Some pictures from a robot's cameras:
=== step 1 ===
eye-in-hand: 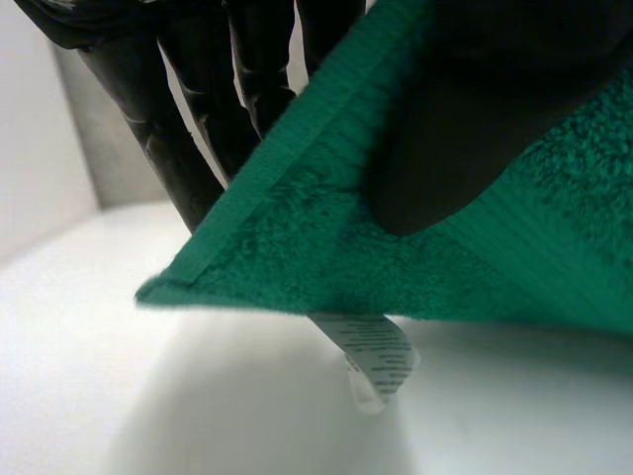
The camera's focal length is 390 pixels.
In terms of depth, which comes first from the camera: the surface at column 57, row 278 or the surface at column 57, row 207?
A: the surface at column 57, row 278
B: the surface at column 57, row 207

A

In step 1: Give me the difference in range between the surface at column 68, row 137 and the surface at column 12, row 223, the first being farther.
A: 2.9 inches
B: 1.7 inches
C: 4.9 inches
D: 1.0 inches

C

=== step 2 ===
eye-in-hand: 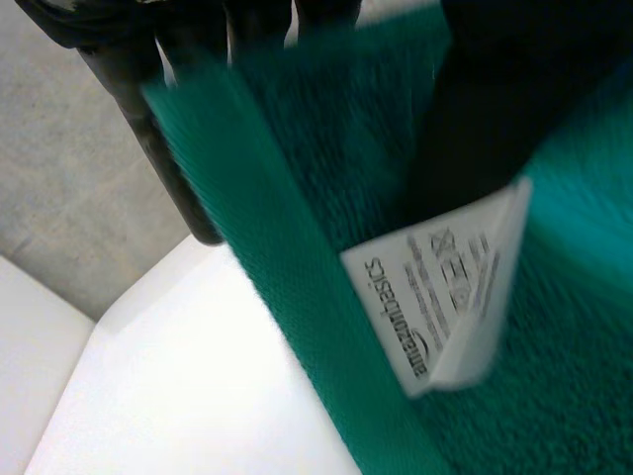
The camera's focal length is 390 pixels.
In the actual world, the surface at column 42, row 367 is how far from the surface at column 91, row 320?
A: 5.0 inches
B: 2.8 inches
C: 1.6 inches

A

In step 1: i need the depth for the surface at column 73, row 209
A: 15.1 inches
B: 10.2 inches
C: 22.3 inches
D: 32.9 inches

C

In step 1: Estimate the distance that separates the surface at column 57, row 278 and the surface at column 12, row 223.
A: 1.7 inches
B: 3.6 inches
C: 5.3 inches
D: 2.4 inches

C

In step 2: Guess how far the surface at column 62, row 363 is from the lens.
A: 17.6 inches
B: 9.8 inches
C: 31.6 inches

A

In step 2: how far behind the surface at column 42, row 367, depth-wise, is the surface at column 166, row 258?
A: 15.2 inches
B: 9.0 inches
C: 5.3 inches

C

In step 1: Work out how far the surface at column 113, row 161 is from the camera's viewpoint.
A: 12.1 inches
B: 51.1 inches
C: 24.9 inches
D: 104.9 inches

C

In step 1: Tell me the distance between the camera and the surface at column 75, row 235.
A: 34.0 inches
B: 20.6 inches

B

